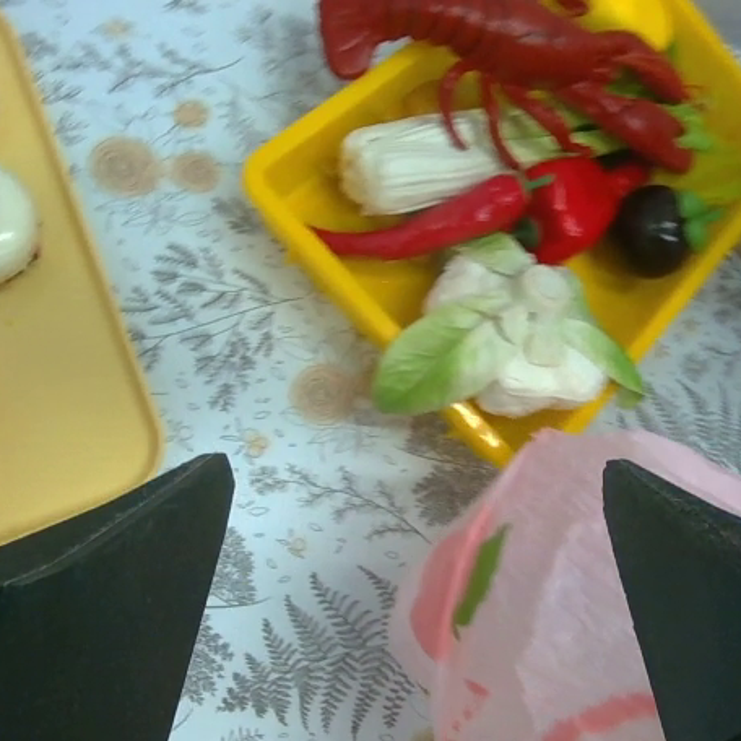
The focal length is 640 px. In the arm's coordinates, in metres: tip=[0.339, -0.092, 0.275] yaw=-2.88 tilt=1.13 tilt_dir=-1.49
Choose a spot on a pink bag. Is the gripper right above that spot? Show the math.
Pink bag: at (511, 624)
Where the gripper would land: (264, 509)
Offset right in the picture ≈ 0.070 m
Offset up in the picture ≈ -0.048 m
Picture right, in the arm's axes = (cos(yaw), sin(yaw)) = (cos(-2.88), sin(-2.88)) = (-0.966, -0.259)
Picture up, in the arm's axes = (-sin(yaw), cos(yaw)) = (0.259, -0.966)
Move = offset right · picture right + offset up · picture up = 0.070 · (-0.966, -0.259) + (-0.048) · (0.259, -0.966) = (-0.080, 0.028) m
Target = tip + move = (0.339, -0.092) + (-0.080, 0.028) = (0.259, -0.064) m
Length of the move = √((-0.080)² + 0.028²) = 0.085 m
Lined up (within 0.02 m)? 0.085 ≥ 0.02, so no
